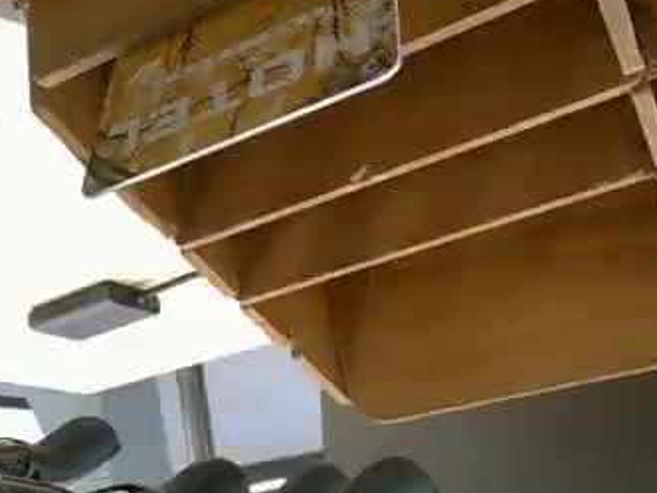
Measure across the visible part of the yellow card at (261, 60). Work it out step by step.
Real span: about 5.4 cm
Edges: (99, 132), (396, 2)
Span in pixels = sqrt((396 - 99)^2 + (132 - 2)^2) = 324 px
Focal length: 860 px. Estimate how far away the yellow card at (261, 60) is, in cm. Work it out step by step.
Depth = focal length * real span / span in pixels = 860 * 5.4 / 324 = 14.3 cm
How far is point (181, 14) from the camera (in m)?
0.154
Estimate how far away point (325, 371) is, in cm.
24.7
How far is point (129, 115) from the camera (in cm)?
14.6
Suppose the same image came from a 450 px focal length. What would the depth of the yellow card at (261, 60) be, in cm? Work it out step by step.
Depth = focal length * real span / span in pixels = 450 * 5.4 / 324 = 7.5 cm
